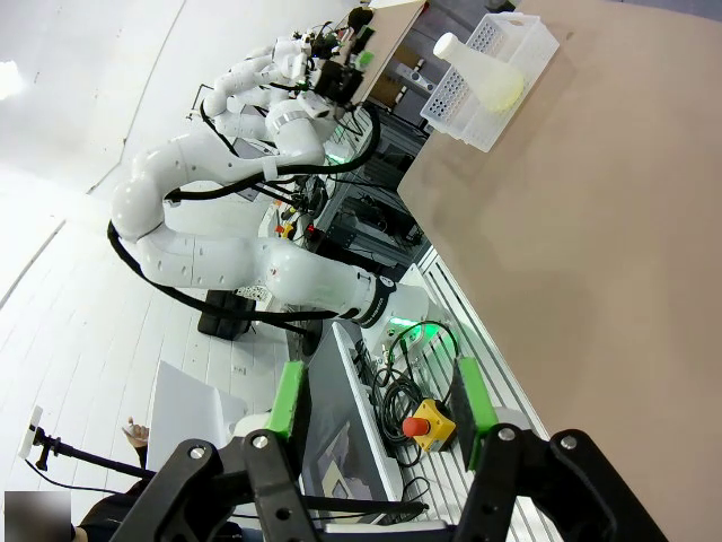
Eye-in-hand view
- How far does the flask at <483, 75> lie from the point of view of this shot?
A. 25 inches
B. 13 inches
- A.
- How far does pixel <597, 50> lie from the point of view of this shot?
A. 10 inches
B. 20 inches
- B.
- How far does pixel <635, 250> lie from the point of view of this shot?
A. 16 inches
B. 31 inches
C. 8 inches
D. 4 inches
- A.
- How far does pixel <103, 360> lie from the point of view of this shot?
A. 170 inches
B. 77 inches
C. 16 inches
D. 35 inches
- B.
- How far does pixel <543, 251> lie from the point of view of this shot?
A. 21 inches
B. 41 inches
- A.
